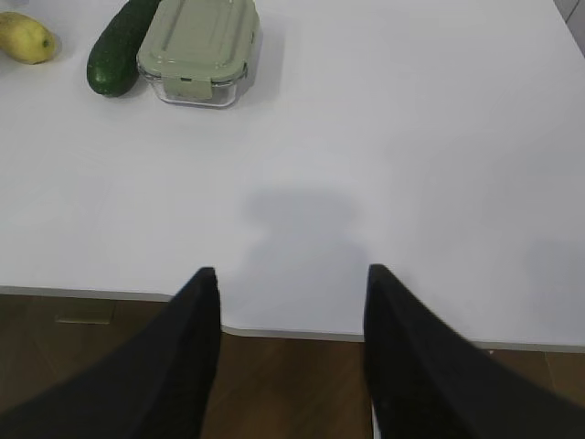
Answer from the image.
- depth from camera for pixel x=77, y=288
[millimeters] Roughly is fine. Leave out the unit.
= 348
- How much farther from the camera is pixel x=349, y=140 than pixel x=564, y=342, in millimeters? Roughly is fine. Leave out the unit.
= 103
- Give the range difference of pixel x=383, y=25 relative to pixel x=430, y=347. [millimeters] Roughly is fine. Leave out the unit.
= 480
